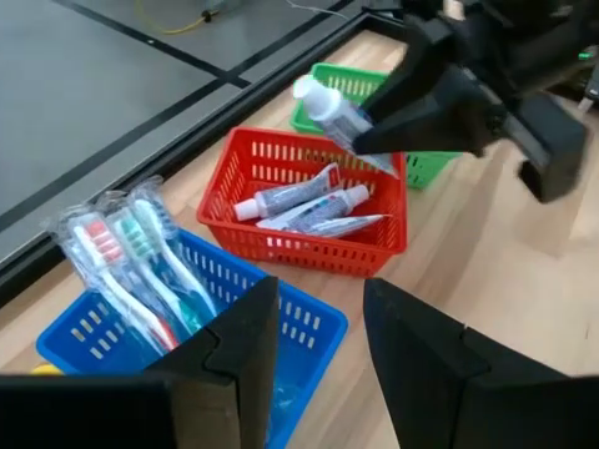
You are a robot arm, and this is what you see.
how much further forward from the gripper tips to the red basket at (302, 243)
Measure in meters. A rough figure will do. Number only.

0.18

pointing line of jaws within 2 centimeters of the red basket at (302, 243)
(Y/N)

N

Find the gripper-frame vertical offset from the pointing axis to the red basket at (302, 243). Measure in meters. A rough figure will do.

down by 0.06

